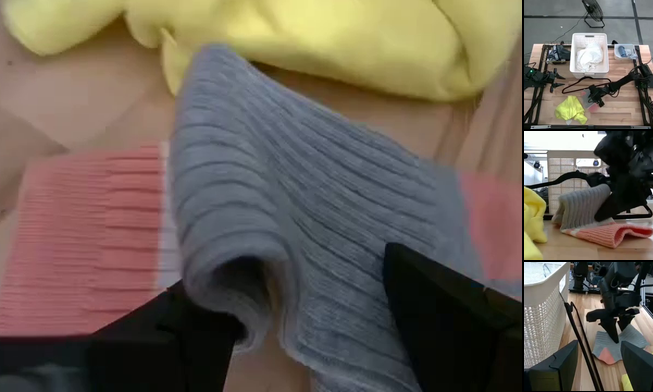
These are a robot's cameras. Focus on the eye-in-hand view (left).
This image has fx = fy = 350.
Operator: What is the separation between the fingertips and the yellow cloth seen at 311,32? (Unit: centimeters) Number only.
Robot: 9.5
